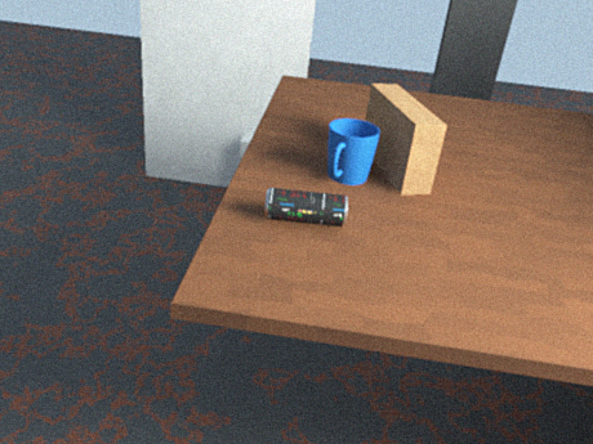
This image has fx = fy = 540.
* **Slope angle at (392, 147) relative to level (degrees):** 90
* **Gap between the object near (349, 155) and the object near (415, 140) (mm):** 33
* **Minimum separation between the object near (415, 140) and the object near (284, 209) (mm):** 156
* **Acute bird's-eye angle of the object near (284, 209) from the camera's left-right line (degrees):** 2
